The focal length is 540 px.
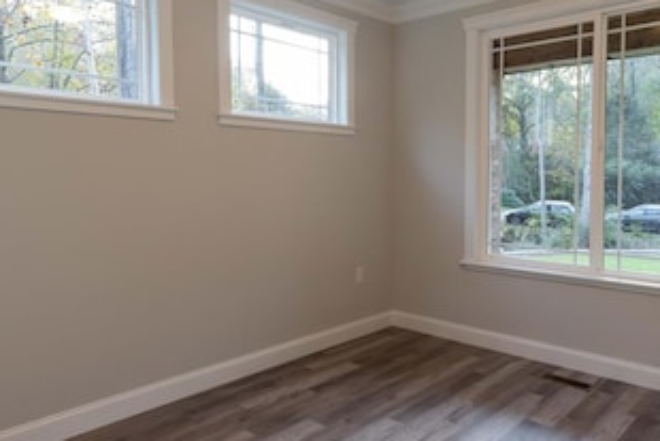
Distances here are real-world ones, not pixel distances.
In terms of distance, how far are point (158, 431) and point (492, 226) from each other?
2418mm

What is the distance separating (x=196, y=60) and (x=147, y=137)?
0.52 metres

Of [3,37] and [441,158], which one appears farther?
[441,158]

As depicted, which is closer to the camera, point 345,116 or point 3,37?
point 3,37

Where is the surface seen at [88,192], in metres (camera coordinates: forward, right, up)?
(2.72, -1.13, 0.14)

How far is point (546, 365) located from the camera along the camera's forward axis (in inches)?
134

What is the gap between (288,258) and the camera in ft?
11.9

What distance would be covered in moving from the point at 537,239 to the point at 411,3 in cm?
197

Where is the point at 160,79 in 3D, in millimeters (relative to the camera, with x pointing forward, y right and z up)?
(2923, -863, 744)

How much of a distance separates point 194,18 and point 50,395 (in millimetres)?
2021

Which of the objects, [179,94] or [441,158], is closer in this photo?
[179,94]

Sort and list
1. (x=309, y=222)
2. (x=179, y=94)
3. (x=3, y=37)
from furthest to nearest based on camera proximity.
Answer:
(x=309, y=222) → (x=179, y=94) → (x=3, y=37)

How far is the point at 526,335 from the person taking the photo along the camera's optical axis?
3.54m

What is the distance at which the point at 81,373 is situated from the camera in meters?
2.79

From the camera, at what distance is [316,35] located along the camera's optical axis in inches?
149

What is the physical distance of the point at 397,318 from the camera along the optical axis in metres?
4.36

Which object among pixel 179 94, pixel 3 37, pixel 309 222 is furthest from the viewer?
pixel 309 222

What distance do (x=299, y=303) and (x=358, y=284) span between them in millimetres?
587

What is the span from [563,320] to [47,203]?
116 inches

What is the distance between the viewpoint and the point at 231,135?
3.25 m

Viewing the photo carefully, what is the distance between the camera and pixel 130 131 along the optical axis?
2832mm

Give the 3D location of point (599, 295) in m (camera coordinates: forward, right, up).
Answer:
(3.16, 1.66, -0.45)

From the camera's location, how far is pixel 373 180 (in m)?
4.15
